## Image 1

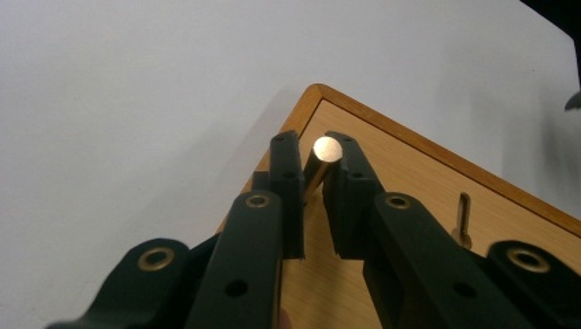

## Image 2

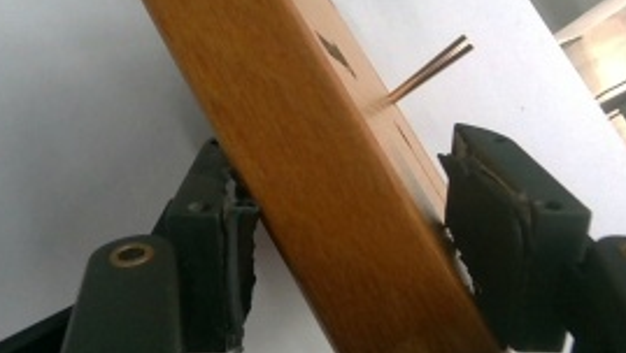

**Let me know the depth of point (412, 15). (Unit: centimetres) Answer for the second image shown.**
~31.3 centimetres

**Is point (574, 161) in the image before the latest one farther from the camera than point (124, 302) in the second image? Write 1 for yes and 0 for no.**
1

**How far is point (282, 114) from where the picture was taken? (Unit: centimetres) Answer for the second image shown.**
~7.7 centimetres

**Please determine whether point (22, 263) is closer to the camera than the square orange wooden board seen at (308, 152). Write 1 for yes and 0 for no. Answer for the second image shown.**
0

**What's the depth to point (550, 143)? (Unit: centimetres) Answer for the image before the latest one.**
~22.1 centimetres

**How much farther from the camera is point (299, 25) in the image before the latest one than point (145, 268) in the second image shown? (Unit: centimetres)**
11.9 centimetres

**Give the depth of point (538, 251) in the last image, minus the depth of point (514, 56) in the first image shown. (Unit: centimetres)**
-19.1 centimetres

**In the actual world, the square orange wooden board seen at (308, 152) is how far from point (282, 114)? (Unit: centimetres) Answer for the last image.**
~0.7 centimetres

